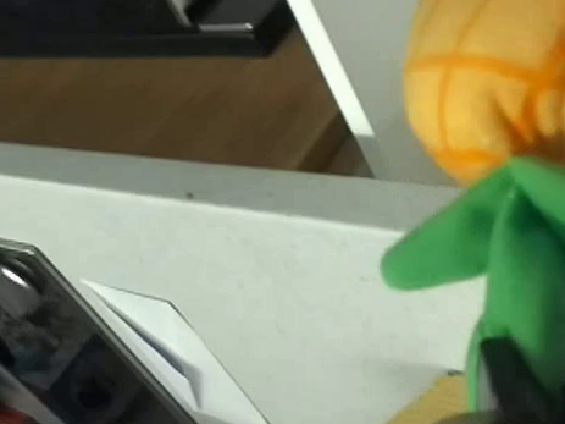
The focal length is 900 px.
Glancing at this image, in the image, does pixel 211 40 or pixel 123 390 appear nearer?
pixel 211 40

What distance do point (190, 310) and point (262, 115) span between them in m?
0.135

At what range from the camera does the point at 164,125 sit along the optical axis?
553 mm

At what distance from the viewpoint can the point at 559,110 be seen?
0.144 m

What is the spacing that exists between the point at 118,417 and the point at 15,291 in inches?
8.69

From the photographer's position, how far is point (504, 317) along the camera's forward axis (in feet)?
0.485

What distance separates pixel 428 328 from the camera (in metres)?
0.411

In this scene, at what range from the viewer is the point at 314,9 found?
40.0 cm

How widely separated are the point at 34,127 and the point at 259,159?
9.12 inches

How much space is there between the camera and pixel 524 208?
5.71 inches

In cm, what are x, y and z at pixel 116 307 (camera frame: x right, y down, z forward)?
(-11.5, 6.7, 63.4)

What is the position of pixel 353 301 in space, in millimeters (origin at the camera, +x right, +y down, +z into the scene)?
(35, 43, 432)

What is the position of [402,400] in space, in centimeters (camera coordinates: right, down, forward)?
(6.7, 10.5, 48.9)

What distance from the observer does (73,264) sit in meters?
0.616

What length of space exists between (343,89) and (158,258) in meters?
0.167

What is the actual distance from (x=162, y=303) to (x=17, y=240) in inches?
5.07

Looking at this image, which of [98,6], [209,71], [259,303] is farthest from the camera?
[98,6]

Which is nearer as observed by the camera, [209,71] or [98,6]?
[209,71]

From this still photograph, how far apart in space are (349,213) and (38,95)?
35.9 centimetres

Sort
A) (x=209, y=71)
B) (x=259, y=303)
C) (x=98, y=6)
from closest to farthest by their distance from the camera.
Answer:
(x=259, y=303), (x=209, y=71), (x=98, y=6)

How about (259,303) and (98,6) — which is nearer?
(259,303)

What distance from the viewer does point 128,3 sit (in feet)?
2.244

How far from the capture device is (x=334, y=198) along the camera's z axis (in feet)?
1.326
